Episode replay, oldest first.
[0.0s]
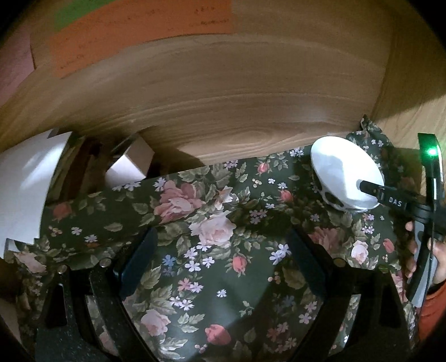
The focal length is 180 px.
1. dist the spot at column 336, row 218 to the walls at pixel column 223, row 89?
23.3 cm
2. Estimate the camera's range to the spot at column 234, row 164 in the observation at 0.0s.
24.8 cm
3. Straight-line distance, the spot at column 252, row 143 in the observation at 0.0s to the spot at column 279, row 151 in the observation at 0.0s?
5.6 cm
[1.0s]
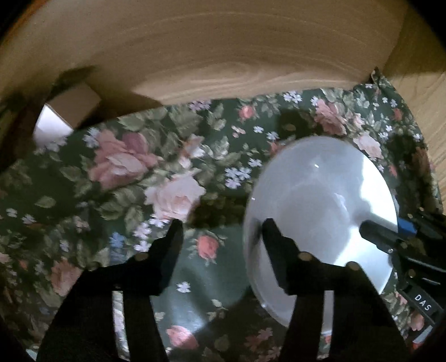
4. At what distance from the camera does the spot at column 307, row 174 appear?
13.3 cm
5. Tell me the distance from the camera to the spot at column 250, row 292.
11.7 cm
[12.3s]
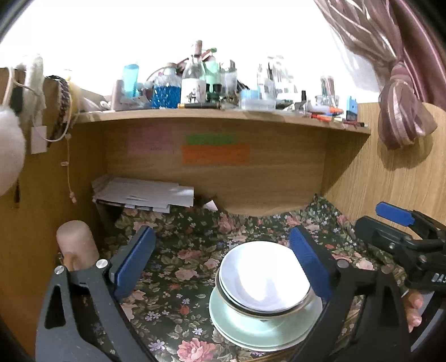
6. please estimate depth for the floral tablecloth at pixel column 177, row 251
41.2 cm
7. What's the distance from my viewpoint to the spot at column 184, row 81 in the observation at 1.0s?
15.8 cm
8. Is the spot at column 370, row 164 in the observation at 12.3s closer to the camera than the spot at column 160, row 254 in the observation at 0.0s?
no
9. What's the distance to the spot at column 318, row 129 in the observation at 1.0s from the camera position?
20.3 cm
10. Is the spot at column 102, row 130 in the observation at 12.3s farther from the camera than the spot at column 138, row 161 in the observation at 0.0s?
yes
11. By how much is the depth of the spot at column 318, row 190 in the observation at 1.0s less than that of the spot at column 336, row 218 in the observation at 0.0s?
7.3 cm
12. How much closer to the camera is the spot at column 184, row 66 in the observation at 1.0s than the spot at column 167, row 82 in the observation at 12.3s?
15.5 cm
